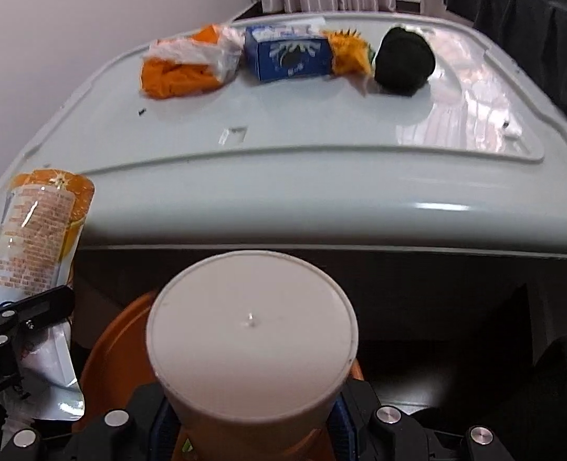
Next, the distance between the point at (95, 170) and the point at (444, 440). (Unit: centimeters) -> 29.9 centimeters.
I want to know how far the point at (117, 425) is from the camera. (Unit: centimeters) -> 5.9 centimeters.
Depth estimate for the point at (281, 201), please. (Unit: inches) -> 7.3 inches.
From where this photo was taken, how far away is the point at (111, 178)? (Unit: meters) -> 0.238 meters.
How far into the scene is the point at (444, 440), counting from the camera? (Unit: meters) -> 0.063 meters.
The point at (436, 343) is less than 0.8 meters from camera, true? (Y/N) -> Y.
